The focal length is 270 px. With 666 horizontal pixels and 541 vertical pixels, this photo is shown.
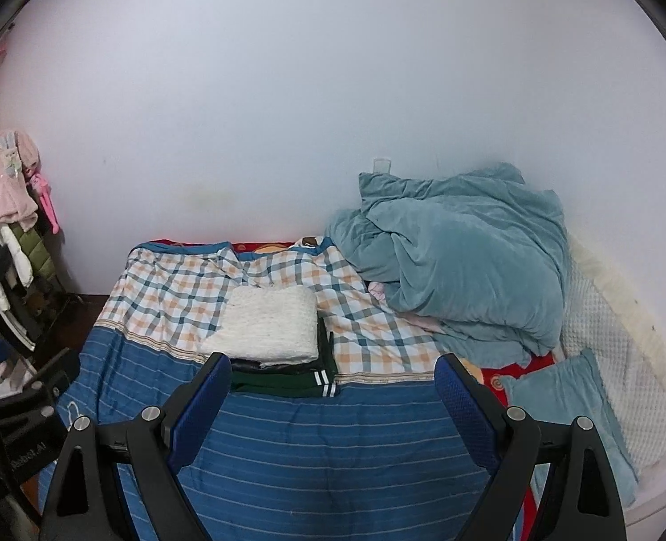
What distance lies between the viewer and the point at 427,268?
32.75 inches

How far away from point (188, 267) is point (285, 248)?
503mm

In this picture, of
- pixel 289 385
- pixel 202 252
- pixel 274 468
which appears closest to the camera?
pixel 274 468

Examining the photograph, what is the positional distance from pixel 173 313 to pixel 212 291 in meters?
0.209

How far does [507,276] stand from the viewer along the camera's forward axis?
0.826 metres

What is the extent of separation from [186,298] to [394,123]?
1.185 meters

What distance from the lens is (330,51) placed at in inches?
32.08

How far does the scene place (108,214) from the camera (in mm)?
1141

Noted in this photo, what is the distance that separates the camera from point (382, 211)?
1.094m

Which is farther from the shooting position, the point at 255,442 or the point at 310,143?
the point at 310,143

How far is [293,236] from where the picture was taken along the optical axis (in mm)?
1350

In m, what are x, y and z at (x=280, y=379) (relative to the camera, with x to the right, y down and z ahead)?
(-0.177, 0.363, 0.849)

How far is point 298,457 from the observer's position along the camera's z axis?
65.6 centimetres

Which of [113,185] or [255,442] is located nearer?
[255,442]

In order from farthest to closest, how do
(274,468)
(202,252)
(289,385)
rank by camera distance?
(202,252) → (289,385) → (274,468)

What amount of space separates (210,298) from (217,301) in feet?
0.135

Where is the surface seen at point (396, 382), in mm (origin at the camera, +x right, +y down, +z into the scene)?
(226, 397, 897)

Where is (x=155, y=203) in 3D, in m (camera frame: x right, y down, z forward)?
(-0.905, -0.350, 1.155)

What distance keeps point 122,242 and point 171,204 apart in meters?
0.480

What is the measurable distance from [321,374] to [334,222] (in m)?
0.638

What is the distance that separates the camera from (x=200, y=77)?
0.819m

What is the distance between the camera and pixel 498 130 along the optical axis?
3.342ft
